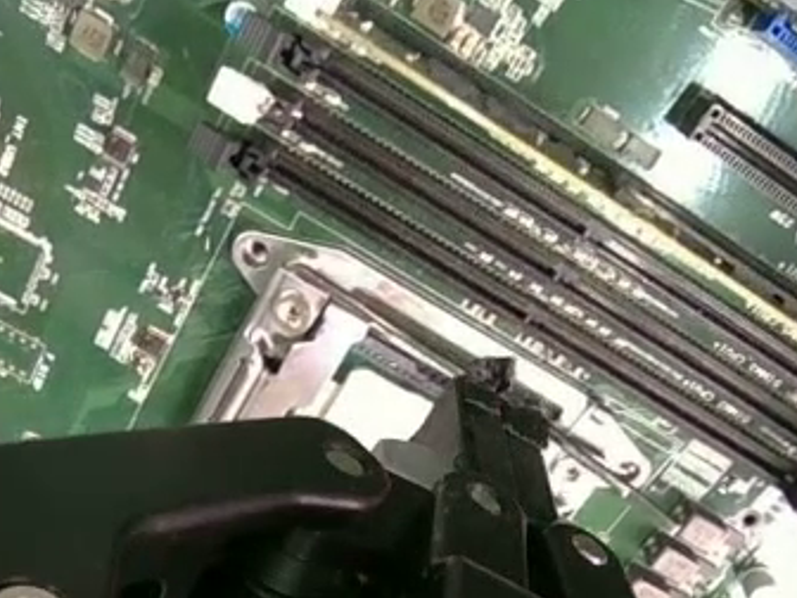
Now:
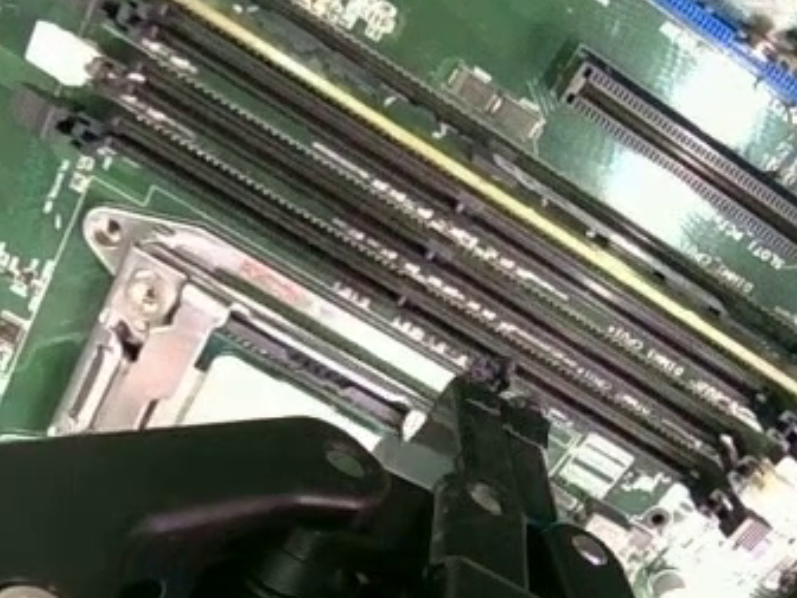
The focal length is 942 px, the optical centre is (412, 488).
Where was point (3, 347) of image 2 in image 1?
[147, 360]
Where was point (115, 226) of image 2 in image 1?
[260, 248]
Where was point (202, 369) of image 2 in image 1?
[339, 381]
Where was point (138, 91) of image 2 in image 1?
[297, 126]
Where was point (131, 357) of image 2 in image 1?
[271, 369]
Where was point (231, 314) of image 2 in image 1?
[368, 330]
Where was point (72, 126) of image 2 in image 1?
[241, 160]
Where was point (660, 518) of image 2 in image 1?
[751, 519]
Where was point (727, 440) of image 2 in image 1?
out of view
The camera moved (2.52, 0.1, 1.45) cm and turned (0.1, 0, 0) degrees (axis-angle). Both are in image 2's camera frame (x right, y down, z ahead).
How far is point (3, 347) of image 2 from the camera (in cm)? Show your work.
Match in image 1: (147, 360)
Lens distortion: small
With the camera's turn undone = (147, 360) rotated by (-0.1, 0, 0) degrees = (147, 362)
Disparity in x = 147 − 3 = 144 px
Pixels from centre = 147 − 412 = -265 px
Depth = (focal length × move right − pixels from centre × move ahead) / disparity = (942 × 2.52 − (-265) × 1.45) / 144 = (2373.84 − (-384.25)) / 144 = 2758.09 / 144 = 19.2 cm
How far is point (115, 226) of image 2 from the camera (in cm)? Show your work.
Match in image 1: (260, 248)
Lens distortion: small
With the camera's turn undone = (260, 248) rotated by (-0.1, 0, 0) degrees = (260, 250)
Disparity in x = 260 − 115 = 145 px
Pixels from centre = 260 − 412 = -152 px
Depth = (focal length × move right − pixels from centre × move ahead) / disparity = (942 × 2.52 − (-152) × 1.45) / 145 = (2373.84 − (-220.4)) / 145 = 2594.24 / 145 = 17.9 cm
